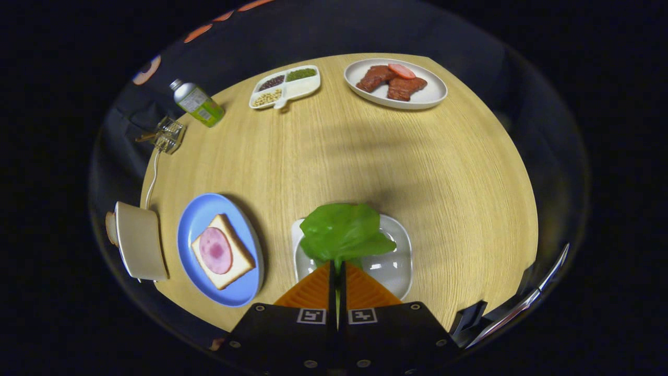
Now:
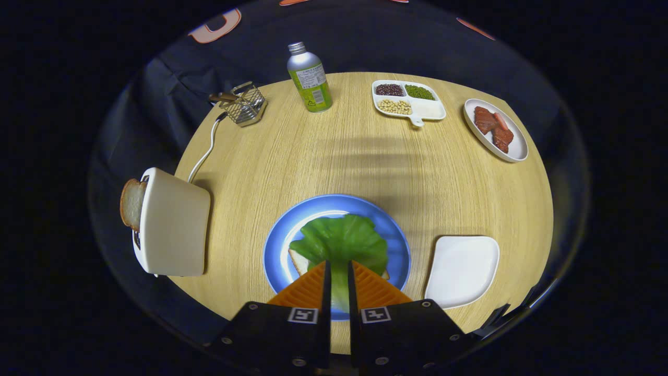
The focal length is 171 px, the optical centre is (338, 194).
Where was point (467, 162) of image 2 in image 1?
[343, 126]
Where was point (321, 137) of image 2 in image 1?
[210, 147]
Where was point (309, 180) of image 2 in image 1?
[202, 187]
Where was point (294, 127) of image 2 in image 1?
[197, 144]
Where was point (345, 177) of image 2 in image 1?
[221, 178]
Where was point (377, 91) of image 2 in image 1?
[259, 88]
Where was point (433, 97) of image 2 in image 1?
[314, 73]
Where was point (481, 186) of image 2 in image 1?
[365, 147]
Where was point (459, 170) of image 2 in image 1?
[329, 138]
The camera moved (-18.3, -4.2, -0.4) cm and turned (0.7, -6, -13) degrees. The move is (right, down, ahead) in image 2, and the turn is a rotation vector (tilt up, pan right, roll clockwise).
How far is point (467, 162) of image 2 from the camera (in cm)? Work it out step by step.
Same point in image 1: (343, 126)
Lens distortion: too large to triangulate
Depth: about 25.0 cm
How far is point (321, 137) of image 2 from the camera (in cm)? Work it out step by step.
Same point in image 1: (210, 147)
Lens distortion: too large to triangulate
Depth: about 32.0 cm
